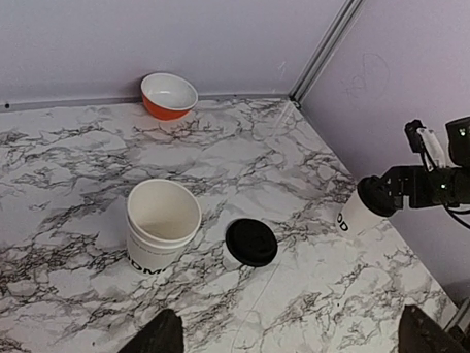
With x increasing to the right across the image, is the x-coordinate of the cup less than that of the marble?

no

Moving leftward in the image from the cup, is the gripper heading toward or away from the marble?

toward

